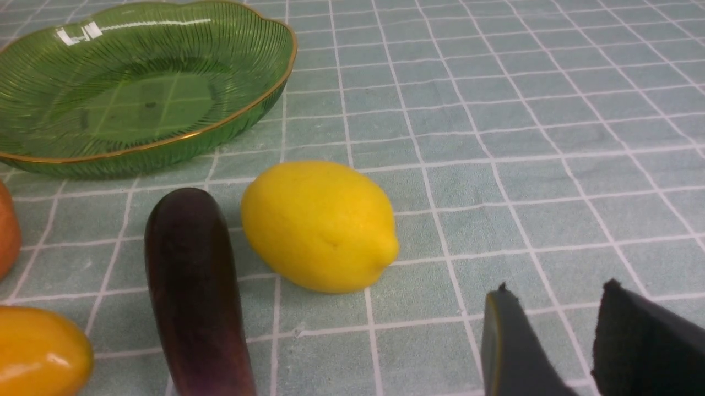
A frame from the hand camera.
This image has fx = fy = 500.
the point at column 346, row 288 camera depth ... 251 mm
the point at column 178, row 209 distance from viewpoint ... 251 mm
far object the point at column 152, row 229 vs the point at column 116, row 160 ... the point at column 116, row 160
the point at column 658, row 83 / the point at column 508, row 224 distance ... 211 mm
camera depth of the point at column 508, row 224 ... 304 mm
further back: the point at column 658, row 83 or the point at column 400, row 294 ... the point at column 658, row 83
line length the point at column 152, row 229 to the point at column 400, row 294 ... 131 mm
